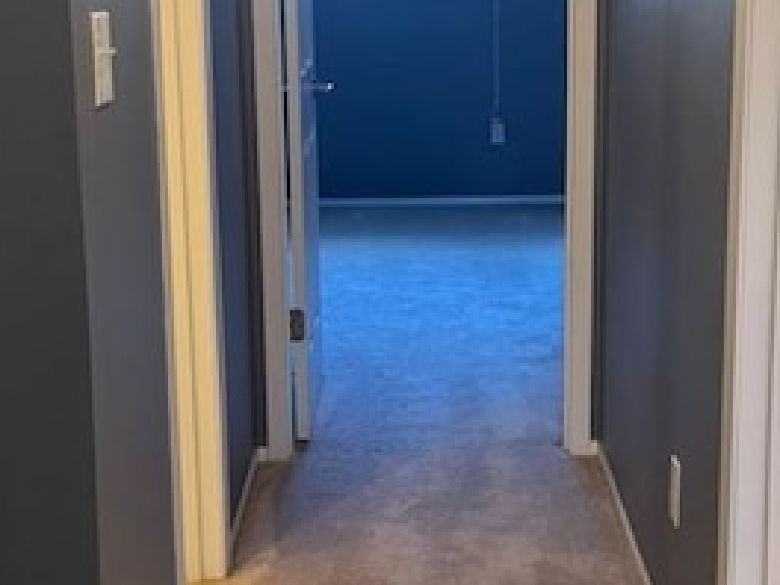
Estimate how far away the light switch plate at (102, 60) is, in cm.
238.3
